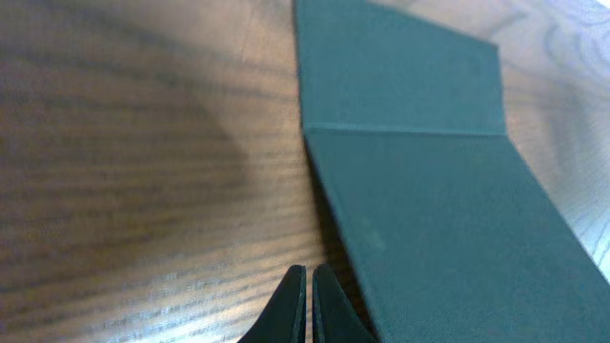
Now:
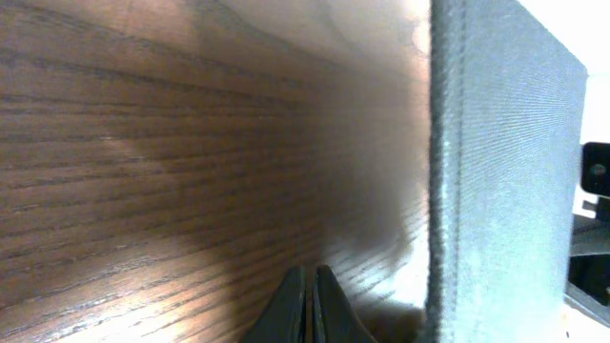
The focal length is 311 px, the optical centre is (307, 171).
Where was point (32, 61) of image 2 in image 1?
[183, 84]
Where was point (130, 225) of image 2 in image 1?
[240, 208]
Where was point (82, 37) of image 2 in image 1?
[213, 65]
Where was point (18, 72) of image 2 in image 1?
[175, 92]
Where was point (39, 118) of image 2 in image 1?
[185, 124]
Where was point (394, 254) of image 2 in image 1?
hidden
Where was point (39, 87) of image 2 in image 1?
[186, 102]
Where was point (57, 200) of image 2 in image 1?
[194, 184]
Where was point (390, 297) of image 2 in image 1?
hidden
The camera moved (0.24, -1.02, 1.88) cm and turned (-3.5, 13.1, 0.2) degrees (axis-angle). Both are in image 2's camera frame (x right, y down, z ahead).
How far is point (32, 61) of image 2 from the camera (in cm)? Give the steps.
In image 1: (183, 84)
Lens distortion: small
Without the rotation = (183, 84) rotated by (3.5, -13.1, -0.2) degrees = (86, 50)
Disparity in x = 86 - 32 = 54 px
Pixels from centre = 86 - 307 = -221 px
Depth = (focal length * move right - pixels from centre * move ahead) / disparity = (311 * 0.24 - (-221) * 1.88) / 54 = (74.64 - (-415.48)) / 54 = 490.12 / 54 = 9.1 cm
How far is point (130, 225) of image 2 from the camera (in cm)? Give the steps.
In image 1: (240, 208)
Lens distortion: small
Without the rotation = (240, 208) rotated by (3.5, -13.1, -0.2) degrees = (161, 191)
Disparity in y = 191 - 225 = -34 px
Pixels from centre = 191 - 171 = 20 px
Depth = (focal length * move down - pixels from centre * move ahead) / disparity = (311 * (-1.02) - 20 * 1.88) / (-34) = (-317.22 - 37.6) / (-34) = -354.82 / (-34) = 10.4 cm
